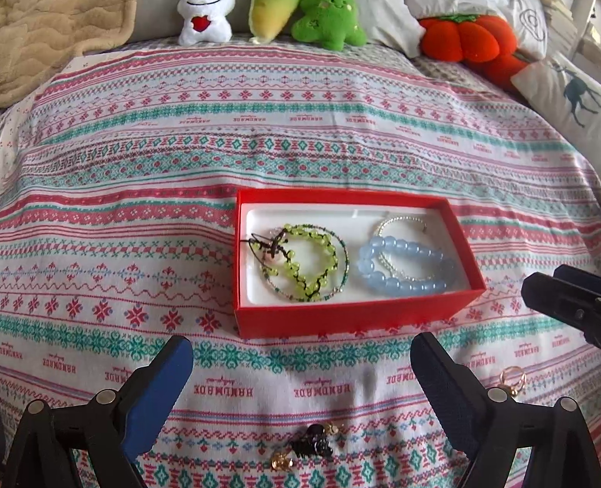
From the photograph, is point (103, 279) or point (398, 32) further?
point (398, 32)

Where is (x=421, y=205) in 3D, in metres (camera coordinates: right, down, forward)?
(0.108, -0.035, 0.235)

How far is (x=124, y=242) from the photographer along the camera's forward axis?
0.693 feet

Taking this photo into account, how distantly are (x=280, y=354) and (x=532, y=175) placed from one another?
1.623 feet

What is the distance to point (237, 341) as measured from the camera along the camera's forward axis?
0.194 metres

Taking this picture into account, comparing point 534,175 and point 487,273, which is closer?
point 487,273

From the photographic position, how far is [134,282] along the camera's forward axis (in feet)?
0.625

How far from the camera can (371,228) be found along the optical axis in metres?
0.221

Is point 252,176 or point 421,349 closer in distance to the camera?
point 421,349

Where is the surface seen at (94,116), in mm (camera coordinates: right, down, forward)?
(-311, -195, 310)

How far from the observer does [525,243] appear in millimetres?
277

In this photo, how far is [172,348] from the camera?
0.093m

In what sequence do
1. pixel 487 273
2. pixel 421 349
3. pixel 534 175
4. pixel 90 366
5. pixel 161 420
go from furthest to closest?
pixel 534 175 > pixel 487 273 > pixel 90 366 > pixel 421 349 > pixel 161 420

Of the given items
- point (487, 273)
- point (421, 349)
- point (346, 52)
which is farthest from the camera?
point (346, 52)

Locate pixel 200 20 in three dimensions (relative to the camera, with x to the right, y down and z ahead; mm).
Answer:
(-204, -459, 416)

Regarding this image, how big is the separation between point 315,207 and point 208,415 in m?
0.174

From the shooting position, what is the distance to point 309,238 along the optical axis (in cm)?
20.7

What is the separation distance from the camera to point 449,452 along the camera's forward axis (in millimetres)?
155

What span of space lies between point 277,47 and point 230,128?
8.61 inches

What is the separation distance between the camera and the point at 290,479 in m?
0.139

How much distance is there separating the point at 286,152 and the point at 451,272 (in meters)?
0.203

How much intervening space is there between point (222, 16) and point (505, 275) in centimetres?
66.5

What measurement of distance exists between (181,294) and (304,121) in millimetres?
258
